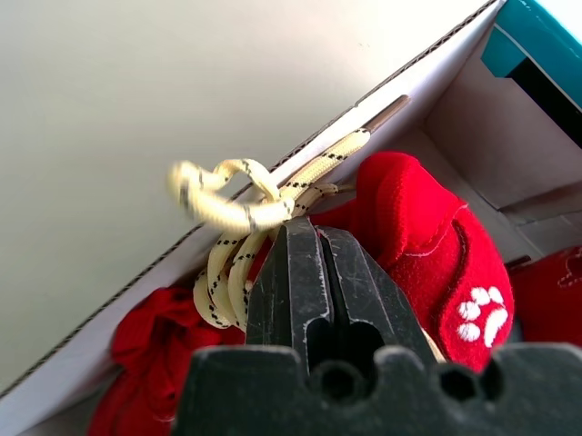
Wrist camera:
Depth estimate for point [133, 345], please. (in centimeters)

Its depth is about 12.3 centimeters.

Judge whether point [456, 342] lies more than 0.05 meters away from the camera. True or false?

True

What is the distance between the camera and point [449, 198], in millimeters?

Approximately 113 millimeters.

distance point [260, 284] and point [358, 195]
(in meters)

~0.052 meters

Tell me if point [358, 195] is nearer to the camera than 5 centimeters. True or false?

False

